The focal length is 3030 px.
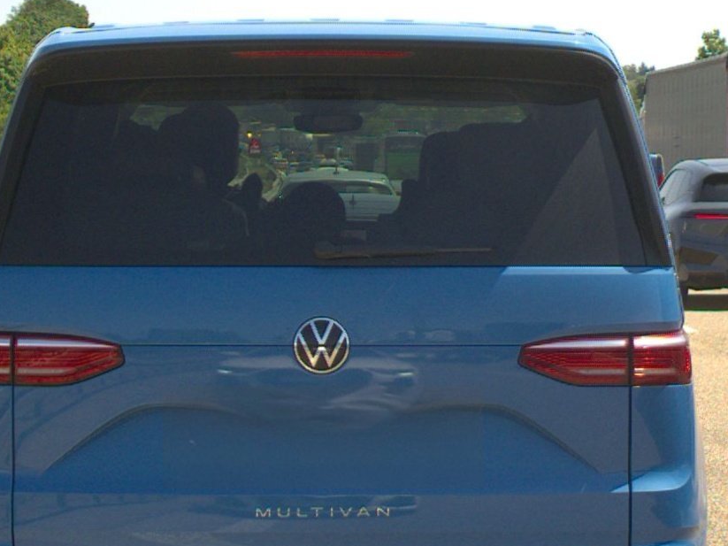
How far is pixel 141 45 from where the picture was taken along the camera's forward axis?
24.4 ft

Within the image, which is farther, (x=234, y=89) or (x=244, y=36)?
(x=244, y=36)

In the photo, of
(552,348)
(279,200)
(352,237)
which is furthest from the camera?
(279,200)

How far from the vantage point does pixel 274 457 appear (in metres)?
7.06

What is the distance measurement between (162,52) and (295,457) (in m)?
0.99

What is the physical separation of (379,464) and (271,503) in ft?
0.92

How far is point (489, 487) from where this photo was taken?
7077 mm

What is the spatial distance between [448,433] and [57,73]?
125 centimetres

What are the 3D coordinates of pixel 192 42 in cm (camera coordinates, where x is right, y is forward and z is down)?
(-45, 784, -59)

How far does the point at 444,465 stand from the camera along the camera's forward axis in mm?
7115

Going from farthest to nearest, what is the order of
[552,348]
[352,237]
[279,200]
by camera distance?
[279,200] > [352,237] > [552,348]

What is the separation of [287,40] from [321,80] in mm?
366

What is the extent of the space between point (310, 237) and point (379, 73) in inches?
23.8

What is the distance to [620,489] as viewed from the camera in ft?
23.3

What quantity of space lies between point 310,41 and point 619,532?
4.78ft

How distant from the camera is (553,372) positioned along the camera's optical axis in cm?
703

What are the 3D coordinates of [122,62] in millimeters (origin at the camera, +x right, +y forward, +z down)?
(-562, 7048, -487)

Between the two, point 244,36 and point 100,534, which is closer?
point 100,534

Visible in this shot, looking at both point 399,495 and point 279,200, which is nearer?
point 399,495

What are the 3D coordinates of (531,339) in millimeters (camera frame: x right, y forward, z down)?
(388, 7065, 153)

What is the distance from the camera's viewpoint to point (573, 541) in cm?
706

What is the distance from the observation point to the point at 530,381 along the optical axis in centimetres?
706

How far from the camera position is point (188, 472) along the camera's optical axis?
708 cm
